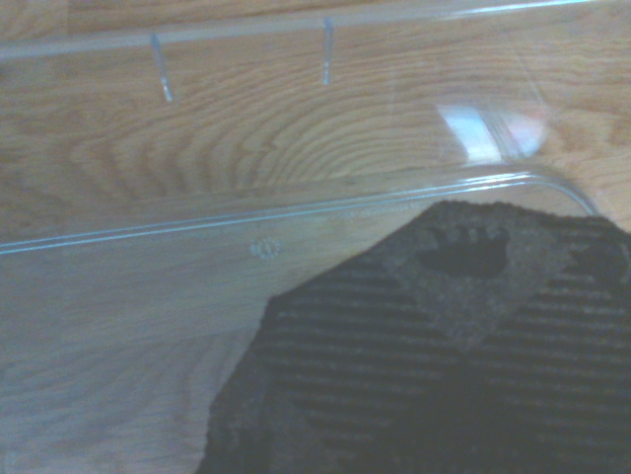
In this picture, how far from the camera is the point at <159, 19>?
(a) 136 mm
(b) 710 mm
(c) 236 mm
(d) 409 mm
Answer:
(c) 236 mm
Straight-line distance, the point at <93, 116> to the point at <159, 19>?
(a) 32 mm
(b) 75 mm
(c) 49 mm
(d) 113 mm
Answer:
(c) 49 mm
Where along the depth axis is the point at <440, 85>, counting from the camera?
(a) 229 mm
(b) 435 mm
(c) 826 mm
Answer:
(a) 229 mm
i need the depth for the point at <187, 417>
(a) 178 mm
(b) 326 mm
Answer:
(a) 178 mm
